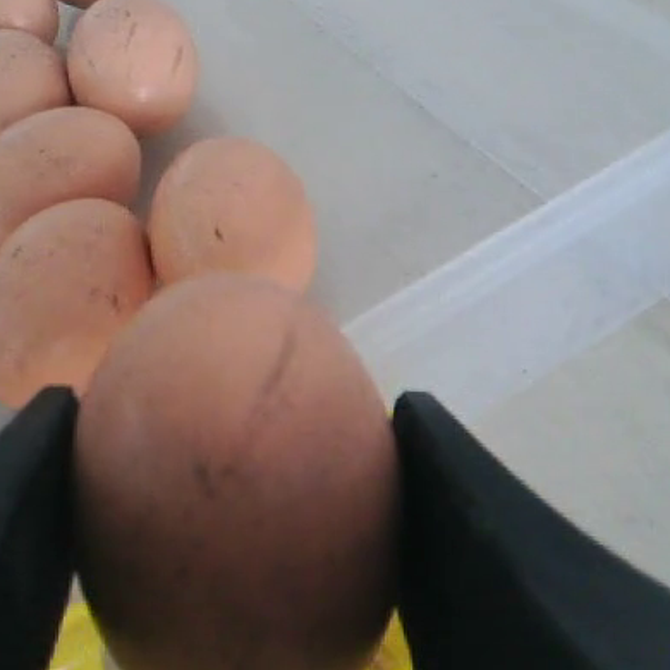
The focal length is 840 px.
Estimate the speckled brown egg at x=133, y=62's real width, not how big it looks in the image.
1.7 inches
